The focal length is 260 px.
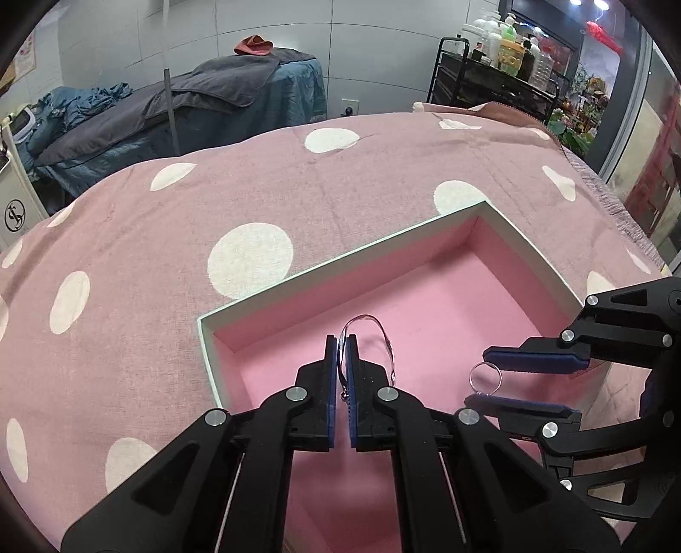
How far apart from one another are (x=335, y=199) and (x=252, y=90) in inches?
21.86

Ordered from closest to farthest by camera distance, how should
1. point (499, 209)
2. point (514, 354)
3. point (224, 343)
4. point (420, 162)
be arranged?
point (514, 354)
point (224, 343)
point (499, 209)
point (420, 162)

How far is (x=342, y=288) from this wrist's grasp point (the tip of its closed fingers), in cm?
3.6

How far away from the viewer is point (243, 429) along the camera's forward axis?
6.7 centimetres

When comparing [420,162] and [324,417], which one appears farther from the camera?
[420,162]

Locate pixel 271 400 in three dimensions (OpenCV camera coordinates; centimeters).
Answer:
(-2.2, 4.0, 7.4)

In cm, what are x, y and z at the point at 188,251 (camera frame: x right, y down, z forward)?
(-12.3, -1.9, 18.8)

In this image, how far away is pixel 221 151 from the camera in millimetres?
281

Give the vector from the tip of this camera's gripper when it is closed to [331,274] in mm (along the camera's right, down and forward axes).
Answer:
(-4, -35, 7)

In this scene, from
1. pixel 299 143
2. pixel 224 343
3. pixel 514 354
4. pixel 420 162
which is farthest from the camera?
pixel 299 143

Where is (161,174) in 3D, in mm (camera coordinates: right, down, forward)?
(-223, -126, 255)

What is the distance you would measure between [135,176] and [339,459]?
0.383 m

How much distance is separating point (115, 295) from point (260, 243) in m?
0.137

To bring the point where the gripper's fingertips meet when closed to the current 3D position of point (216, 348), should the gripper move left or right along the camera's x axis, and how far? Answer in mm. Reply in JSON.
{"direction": "left", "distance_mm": 62}

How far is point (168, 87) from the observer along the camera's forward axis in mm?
381

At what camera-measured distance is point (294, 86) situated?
60.4 cm

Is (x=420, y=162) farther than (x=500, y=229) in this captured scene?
Yes

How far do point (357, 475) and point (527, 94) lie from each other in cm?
96.8

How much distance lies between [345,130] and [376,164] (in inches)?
3.69

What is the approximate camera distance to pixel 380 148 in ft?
0.909

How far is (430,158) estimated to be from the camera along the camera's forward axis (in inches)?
10.46

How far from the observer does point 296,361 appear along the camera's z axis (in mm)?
148

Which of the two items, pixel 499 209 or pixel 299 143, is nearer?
pixel 499 209

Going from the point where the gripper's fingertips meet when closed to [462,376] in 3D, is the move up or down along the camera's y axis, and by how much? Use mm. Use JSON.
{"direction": "down", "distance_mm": 28}

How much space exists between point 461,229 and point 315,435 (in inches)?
6.46

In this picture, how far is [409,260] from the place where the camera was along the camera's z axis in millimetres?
170

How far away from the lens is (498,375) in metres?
0.137
